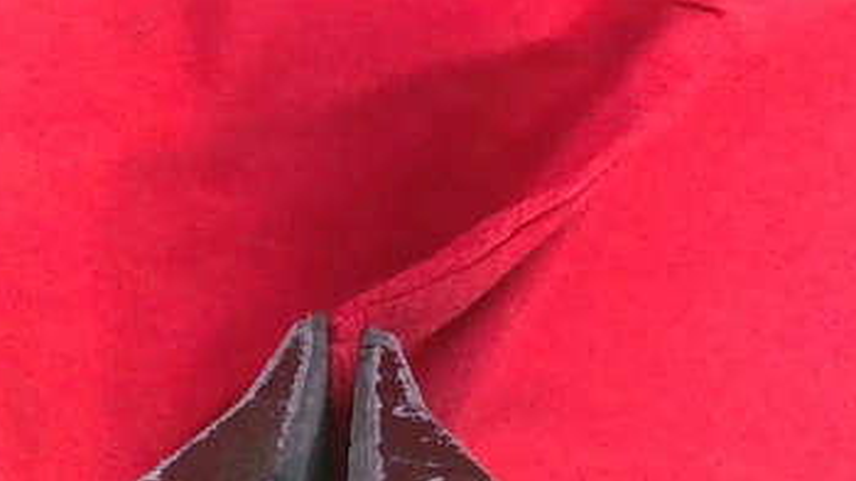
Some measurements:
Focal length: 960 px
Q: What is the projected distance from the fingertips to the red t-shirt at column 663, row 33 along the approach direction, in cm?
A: Along where the gripper points, the separation between its tips and the red t-shirt at column 663, row 33 is 8.5 centimeters.
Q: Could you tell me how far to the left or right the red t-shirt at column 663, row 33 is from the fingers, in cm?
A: Laterally, the red t-shirt at column 663, row 33 lies away from the gripper tips by 6.4 centimeters to the right.
